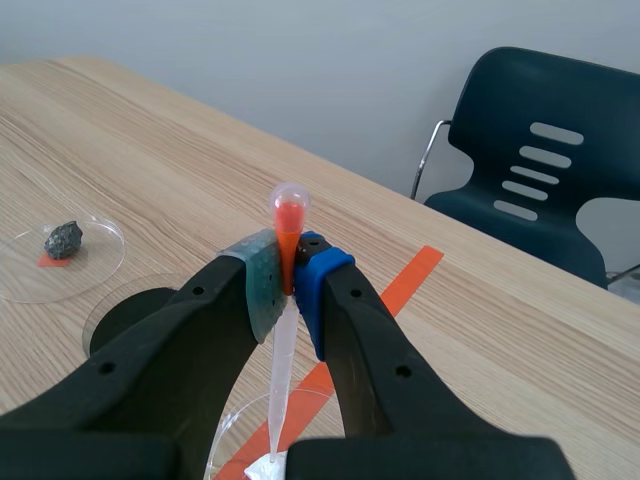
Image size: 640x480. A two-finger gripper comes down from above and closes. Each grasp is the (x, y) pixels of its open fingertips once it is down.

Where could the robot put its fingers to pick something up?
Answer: [[38, 231], [98, 260]]

